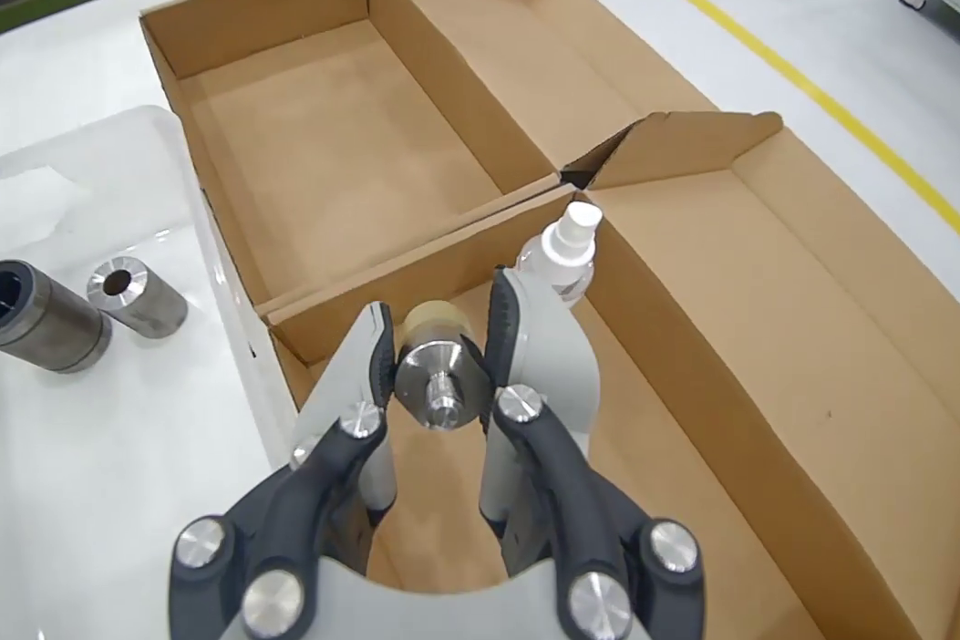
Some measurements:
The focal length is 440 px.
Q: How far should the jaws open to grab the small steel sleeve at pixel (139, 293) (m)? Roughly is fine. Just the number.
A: 0.04
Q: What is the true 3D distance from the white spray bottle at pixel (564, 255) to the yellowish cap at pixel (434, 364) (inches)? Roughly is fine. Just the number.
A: 5
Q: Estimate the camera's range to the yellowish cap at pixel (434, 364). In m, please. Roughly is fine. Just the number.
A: 0.11
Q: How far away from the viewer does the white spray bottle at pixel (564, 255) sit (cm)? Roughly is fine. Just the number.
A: 20
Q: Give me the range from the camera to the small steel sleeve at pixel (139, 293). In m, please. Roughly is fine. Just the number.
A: 0.27
